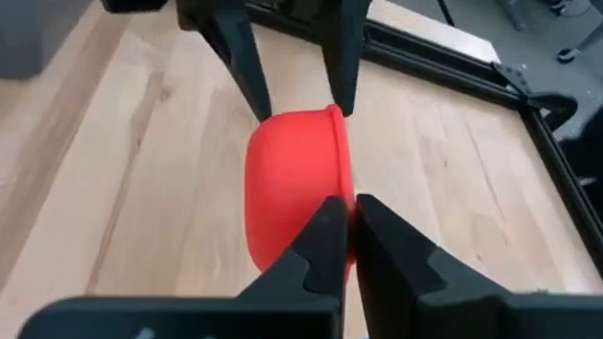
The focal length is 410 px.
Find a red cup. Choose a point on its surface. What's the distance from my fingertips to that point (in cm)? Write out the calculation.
Where the fingertips would meet: at (343, 211), depth ≈ 10.9 cm
Red cup: at (292, 189), depth ≈ 10.2 cm
Ahead = object depth - fingertip depth = 10.2 - 10.9 = -0.7 cm
Right of the fingertips ≈ -1.3 cm
Down from the fingertips ≈ -0.7 cm
Total distance = √(ahead² + right² + down²) = √((-0.7)² + (-1.3)² + (-0.7)²) = 1.6 cm
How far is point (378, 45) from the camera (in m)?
0.522
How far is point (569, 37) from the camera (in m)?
3.397
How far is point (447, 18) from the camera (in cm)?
272.9
